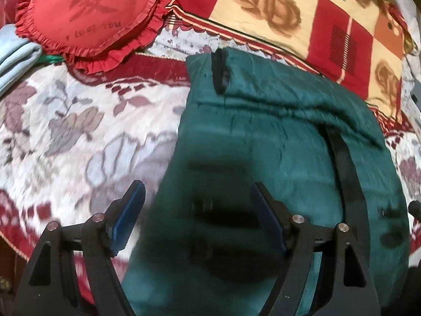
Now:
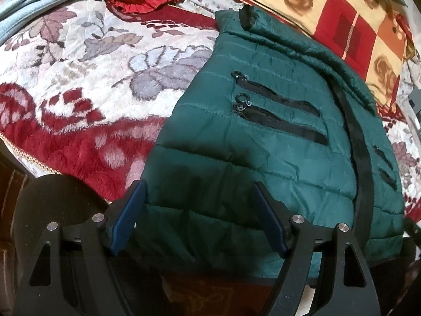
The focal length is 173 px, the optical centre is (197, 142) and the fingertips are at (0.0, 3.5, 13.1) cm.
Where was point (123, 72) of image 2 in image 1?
[82, 186]
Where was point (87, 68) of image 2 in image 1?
[52, 172]
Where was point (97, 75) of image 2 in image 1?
[61, 188]
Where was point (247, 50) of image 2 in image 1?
[220, 135]
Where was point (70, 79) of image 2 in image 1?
[39, 187]
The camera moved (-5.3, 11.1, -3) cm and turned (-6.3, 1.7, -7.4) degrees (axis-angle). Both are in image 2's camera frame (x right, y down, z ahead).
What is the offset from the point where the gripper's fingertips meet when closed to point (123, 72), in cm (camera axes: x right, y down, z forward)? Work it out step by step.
Same point in image 1: (82, 186)
Lens distortion: too large to triangulate
Depth ≈ 20.6 cm
Right of the camera ≈ -9.9 cm
Down from the camera ≈ -9.4 cm
From the fingertips = (right, down, depth) - fingertips = (-9.9, -9.4, 20.6) - (0.0, 3.5, 13.1) = (-9.9, -12.9, 7.5) cm
Would closing now pinch that exact spot? no
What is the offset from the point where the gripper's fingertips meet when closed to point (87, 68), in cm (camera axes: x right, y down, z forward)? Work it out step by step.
Same point in image 1: (52, 172)
Lens distortion: too large to triangulate
Depth ≈ 21.2 cm
Right of the camera ≈ -17.0 cm
Down from the camera ≈ -11.4 cm
From the fingertips = (right, down, depth) - fingertips = (-17.0, -11.4, 21.2) - (0.0, 3.5, 13.1) = (-17.0, -14.9, 8.1) cm
Would closing now pinch that exact spot? no
